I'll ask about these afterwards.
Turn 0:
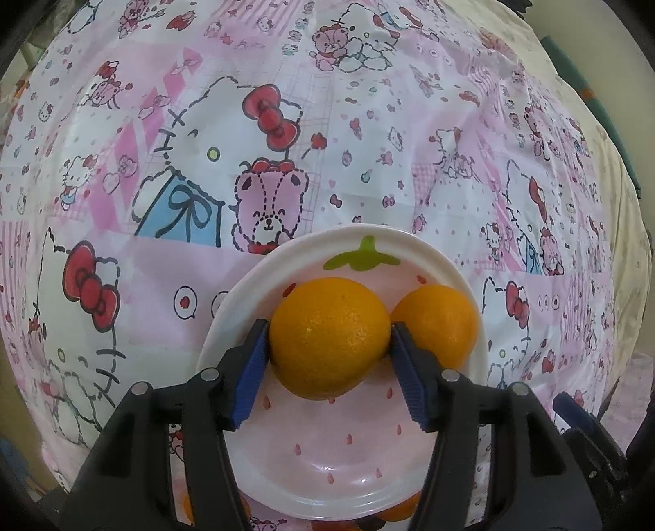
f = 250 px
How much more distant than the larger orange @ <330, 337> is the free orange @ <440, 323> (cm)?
2.8 cm.
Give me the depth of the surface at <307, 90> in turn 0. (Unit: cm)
16.3 cm.
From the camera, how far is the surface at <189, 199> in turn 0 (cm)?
12.4 cm.
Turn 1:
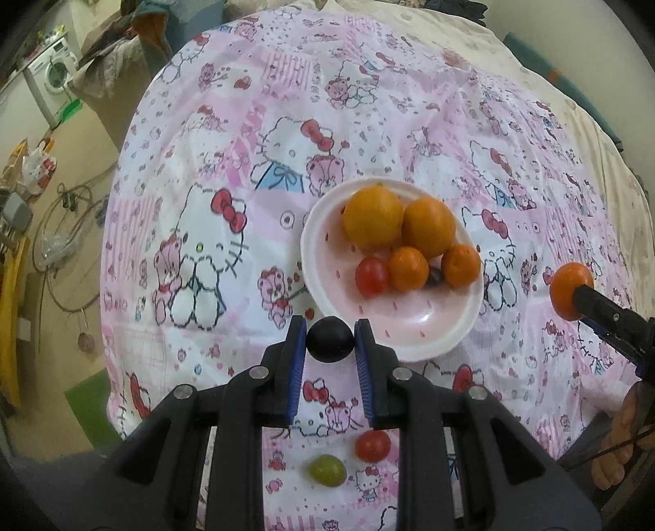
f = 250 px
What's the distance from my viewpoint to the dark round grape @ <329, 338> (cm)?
11.2 cm.
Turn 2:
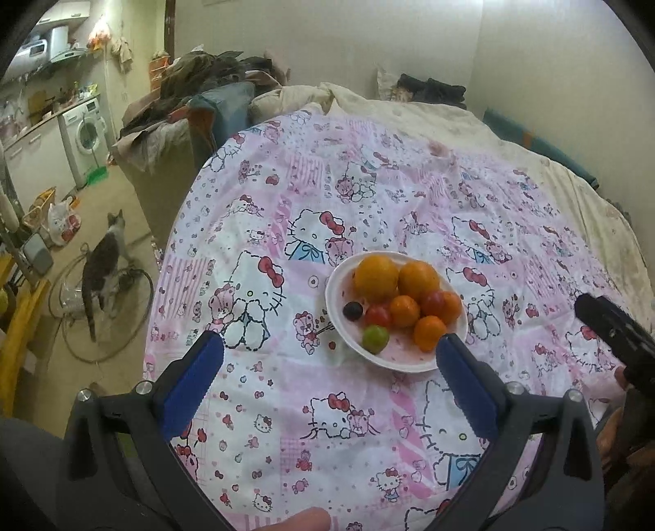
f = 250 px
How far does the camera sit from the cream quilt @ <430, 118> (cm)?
108.5 cm.
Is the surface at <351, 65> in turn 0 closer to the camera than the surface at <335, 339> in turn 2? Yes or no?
Yes.
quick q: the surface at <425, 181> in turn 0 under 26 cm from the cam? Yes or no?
Yes.
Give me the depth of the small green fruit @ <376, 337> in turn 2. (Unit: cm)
26.4 cm.
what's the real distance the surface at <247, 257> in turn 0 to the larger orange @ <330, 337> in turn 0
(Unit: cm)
7.0 cm.
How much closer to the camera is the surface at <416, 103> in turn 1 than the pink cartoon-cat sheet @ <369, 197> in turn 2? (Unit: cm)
12.5 cm.
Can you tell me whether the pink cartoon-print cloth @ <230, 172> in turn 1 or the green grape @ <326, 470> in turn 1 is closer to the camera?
The green grape.
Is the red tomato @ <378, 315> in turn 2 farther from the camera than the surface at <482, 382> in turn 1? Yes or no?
Yes.
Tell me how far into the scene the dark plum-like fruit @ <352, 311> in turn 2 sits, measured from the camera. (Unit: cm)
30.6 cm.
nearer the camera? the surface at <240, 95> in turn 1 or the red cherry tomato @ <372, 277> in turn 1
The red cherry tomato @ <372, 277> in turn 1.
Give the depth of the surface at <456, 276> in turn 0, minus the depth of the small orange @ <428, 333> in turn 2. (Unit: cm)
-11.2 cm.
